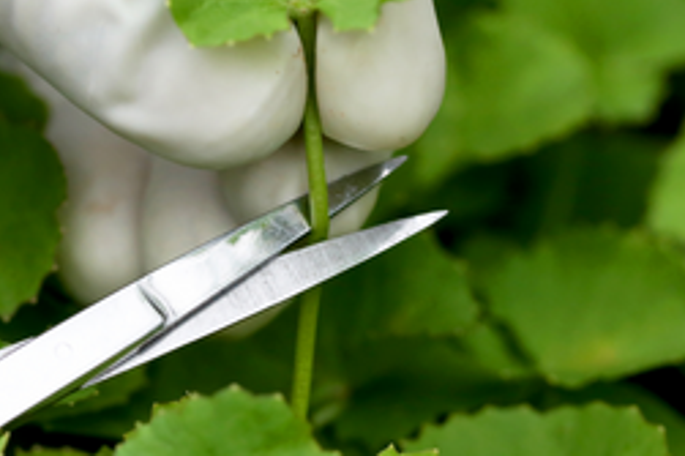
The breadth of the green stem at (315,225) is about 2mm.
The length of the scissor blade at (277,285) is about 43mm.
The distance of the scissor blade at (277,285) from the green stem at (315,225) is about 8mm.
